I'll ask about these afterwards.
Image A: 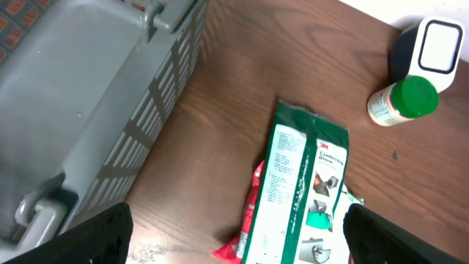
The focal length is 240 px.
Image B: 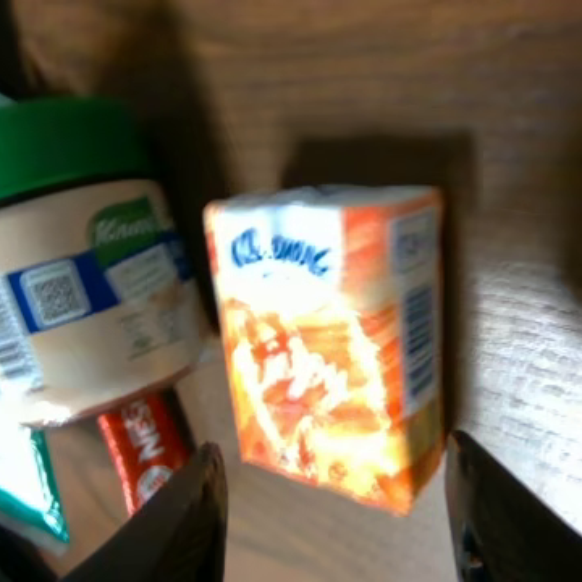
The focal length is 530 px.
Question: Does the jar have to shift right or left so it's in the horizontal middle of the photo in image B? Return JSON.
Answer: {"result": "right"}

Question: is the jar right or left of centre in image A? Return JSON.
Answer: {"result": "right"}

